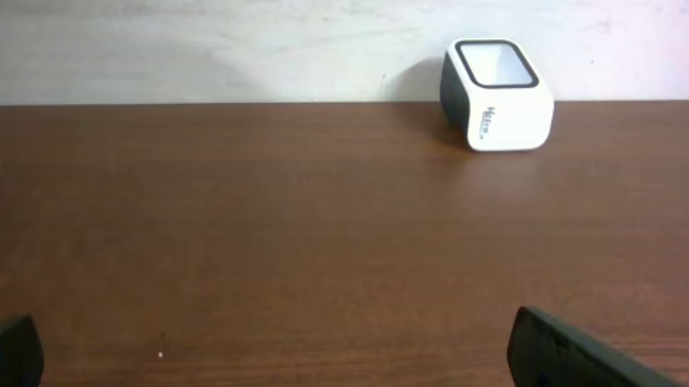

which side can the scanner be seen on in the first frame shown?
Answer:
right
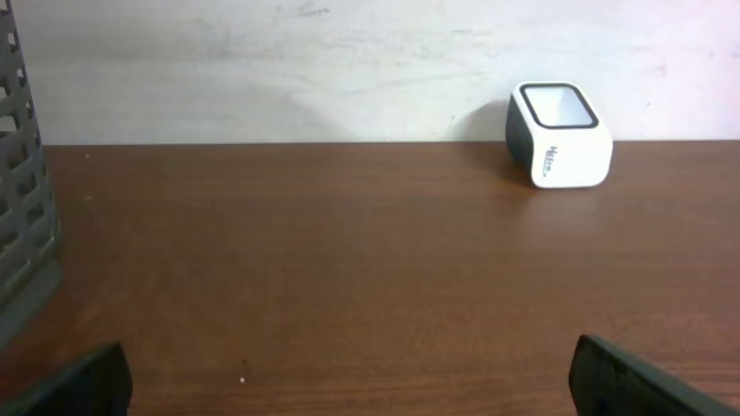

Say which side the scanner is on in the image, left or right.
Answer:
right
